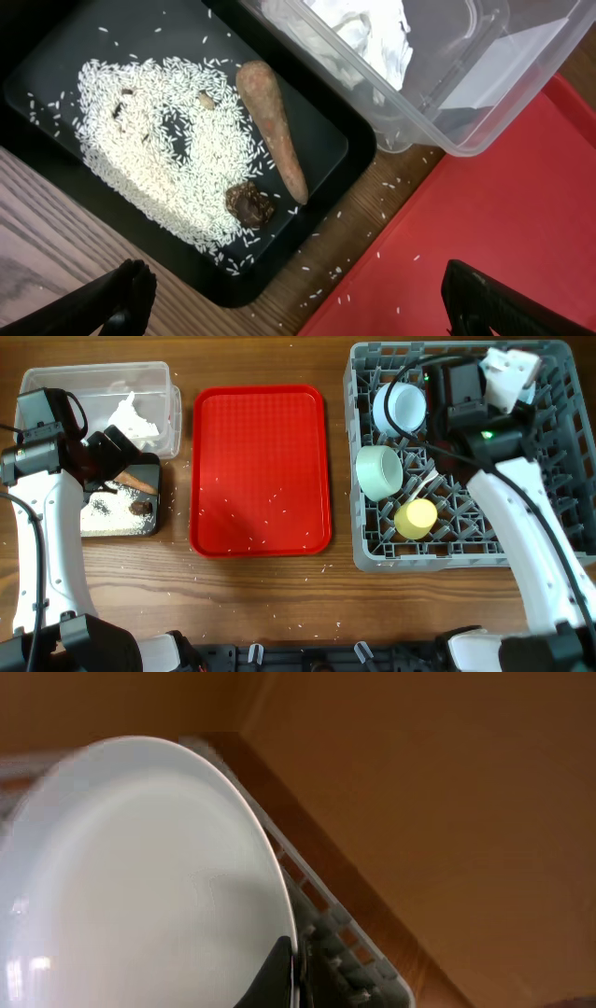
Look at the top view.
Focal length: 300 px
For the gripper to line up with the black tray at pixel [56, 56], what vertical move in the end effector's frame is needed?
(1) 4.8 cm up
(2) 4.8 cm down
1
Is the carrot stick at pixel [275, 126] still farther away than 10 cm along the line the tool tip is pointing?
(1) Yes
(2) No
1
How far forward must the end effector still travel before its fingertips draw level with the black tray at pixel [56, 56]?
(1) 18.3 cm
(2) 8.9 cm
1
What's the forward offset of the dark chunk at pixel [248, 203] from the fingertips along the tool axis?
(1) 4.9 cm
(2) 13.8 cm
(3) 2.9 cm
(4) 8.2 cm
2
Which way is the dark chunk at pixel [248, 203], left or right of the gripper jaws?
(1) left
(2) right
1
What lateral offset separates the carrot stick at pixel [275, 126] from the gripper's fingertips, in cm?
1.8 cm left
